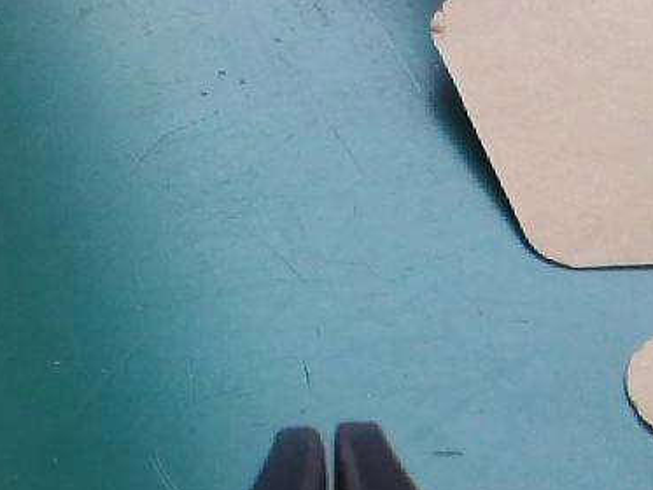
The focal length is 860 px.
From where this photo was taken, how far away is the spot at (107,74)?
~374 mm

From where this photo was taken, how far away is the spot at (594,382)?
~277 mm

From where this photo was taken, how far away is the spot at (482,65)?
~335 mm

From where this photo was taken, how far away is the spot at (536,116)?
~321 mm

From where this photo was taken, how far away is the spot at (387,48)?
~372 mm

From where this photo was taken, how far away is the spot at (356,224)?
~319 mm

